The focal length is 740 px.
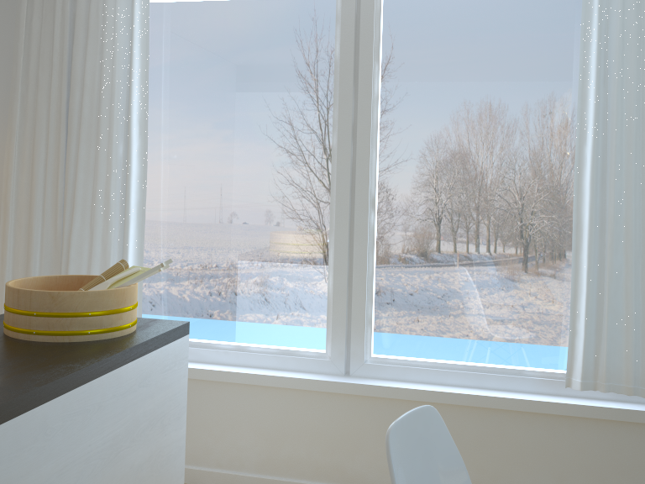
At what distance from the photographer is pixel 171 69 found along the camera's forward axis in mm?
3546

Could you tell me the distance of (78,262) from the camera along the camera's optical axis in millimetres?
3484

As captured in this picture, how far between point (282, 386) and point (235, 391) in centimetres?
25

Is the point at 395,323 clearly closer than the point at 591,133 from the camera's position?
No

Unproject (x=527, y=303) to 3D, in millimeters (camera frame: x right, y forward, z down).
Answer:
(880, 3268, 262)

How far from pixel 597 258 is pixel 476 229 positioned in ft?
1.67

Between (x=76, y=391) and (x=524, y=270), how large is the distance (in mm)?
2098

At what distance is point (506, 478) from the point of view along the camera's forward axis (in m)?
3.25

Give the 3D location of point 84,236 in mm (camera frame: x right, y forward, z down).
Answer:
(-1120, 3482, -26)

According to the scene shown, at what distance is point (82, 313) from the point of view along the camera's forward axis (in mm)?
2047

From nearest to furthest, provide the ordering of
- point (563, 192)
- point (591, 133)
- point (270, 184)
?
point (591, 133)
point (563, 192)
point (270, 184)

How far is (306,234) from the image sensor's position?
11.3ft

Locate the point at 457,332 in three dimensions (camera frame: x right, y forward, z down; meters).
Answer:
(0.59, 3.34, 0.39)

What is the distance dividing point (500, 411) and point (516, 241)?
0.72m

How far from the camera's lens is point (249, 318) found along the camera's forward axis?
11.6 ft

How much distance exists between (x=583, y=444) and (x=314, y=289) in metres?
1.29

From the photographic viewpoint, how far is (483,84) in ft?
10.6

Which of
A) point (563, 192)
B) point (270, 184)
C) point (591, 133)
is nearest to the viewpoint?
point (591, 133)

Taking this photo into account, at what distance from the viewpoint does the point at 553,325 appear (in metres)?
3.25

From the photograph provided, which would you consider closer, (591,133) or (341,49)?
(591,133)

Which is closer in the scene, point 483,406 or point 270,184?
point 483,406

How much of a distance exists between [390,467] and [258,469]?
2.03 meters

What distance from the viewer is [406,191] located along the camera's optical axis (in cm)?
334
